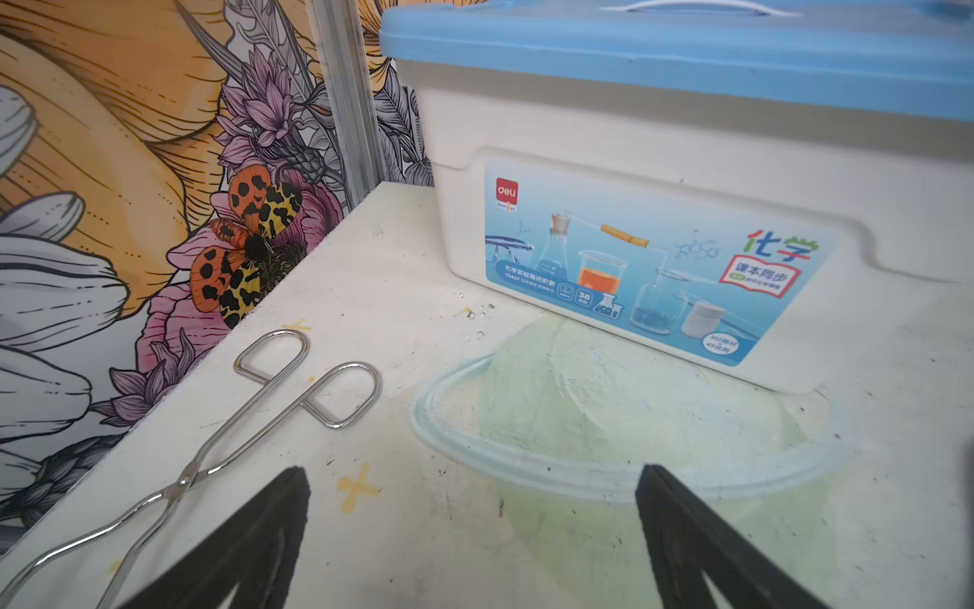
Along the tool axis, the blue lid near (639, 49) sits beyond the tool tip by 9.6 centimetres.
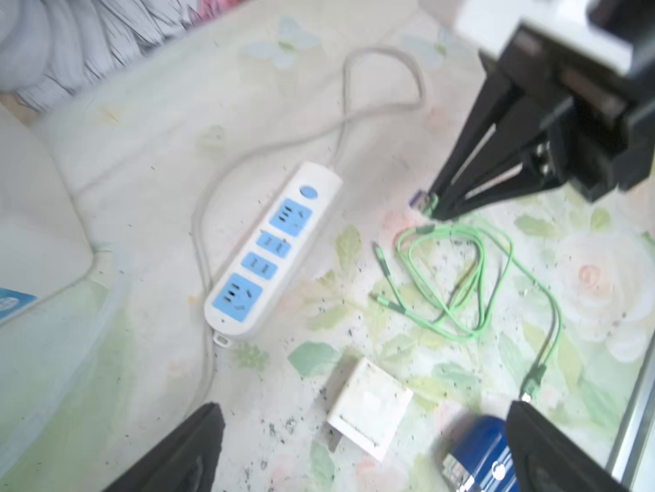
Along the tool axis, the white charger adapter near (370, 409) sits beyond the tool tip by 10.1 centimetres.
